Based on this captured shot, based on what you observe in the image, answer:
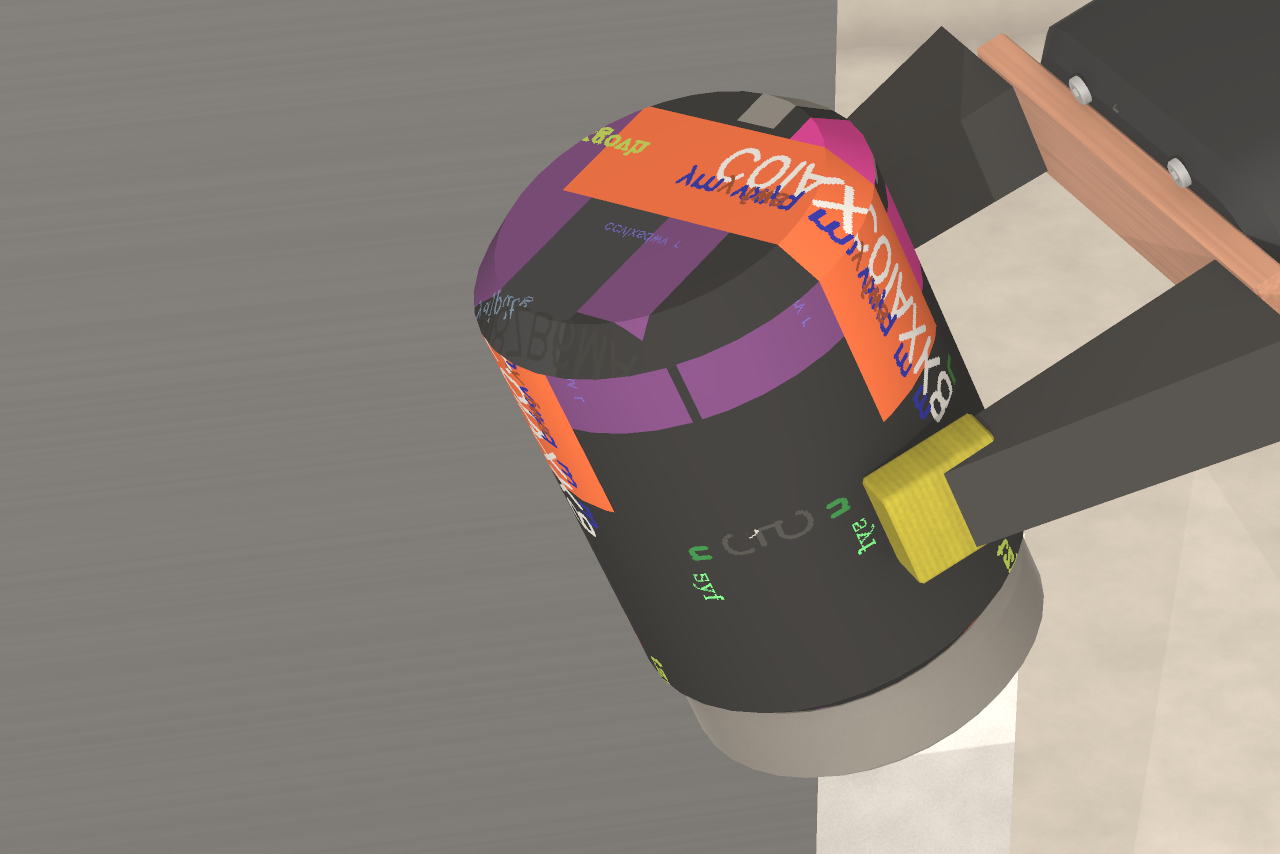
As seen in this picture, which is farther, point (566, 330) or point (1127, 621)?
point (1127, 621)

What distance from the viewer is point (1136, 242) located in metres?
0.84

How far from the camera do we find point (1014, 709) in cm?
177.4

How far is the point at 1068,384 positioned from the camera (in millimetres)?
788

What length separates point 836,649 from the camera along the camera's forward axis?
80.5 centimetres

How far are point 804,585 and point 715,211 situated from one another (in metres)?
0.06

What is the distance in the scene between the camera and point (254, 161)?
4.463ft

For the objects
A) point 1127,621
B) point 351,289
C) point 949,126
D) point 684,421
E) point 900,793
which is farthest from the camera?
point 1127,621

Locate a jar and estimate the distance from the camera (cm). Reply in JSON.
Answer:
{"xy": [751, 425], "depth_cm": 77.8}

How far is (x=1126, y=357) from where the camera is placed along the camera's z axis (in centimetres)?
78.7

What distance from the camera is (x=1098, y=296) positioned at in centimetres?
334.0

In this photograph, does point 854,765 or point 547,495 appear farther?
point 547,495

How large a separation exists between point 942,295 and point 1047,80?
2.50 metres

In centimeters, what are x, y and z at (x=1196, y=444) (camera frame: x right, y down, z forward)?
(8.6, 0.3, 78.5)

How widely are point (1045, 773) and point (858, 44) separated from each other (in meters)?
0.94

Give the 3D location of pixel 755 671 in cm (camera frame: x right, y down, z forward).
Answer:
(1.8, 3.9, 81.0)

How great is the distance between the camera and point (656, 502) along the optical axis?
0.79m

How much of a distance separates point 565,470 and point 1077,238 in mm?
2632
